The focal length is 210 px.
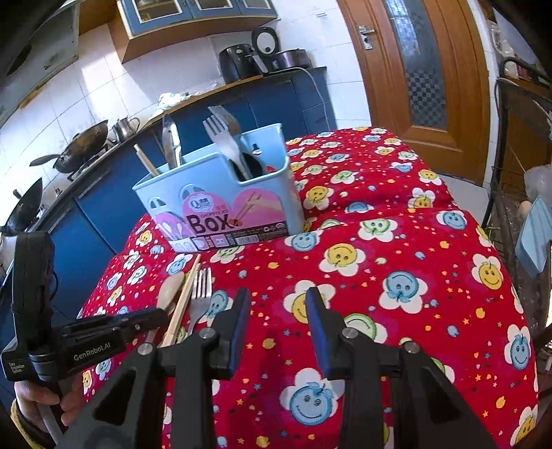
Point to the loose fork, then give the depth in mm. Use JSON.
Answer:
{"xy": [200, 294], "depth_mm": 198}

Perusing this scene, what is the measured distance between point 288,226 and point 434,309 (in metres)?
0.163

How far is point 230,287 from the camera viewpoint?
7.60 inches

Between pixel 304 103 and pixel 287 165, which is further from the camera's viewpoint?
pixel 304 103

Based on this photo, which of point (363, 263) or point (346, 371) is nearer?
point (346, 371)

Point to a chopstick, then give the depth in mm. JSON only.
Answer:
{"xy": [147, 160], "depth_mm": 247}

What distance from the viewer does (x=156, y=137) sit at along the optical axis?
0.628 meters

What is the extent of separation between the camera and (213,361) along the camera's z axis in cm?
6.7

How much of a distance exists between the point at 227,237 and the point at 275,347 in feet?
0.460

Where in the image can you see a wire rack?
[518, 172]

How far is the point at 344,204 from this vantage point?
0.250 metres

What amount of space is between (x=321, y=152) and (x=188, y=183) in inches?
10.19

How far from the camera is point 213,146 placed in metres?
0.230

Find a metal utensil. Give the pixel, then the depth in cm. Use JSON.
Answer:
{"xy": [168, 141], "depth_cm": 22.8}

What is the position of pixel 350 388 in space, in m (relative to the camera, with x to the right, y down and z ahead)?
(0.023, 0.046, 0.052)

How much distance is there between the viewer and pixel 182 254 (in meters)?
0.267

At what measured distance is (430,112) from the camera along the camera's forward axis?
877 millimetres

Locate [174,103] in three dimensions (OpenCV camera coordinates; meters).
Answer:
(-0.404, -0.540, 0.640)

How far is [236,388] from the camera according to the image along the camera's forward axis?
0.121 m

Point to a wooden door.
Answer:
[414,68]

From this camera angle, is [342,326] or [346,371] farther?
[342,326]

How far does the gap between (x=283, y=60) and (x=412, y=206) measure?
1.397 meters

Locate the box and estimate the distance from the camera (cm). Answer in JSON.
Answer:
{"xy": [221, 193], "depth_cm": 20.1}
